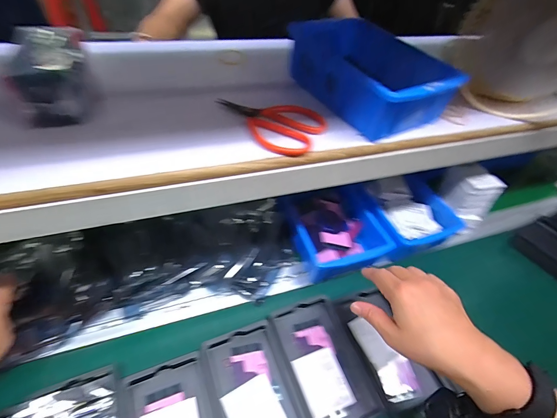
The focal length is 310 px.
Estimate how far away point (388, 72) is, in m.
0.367
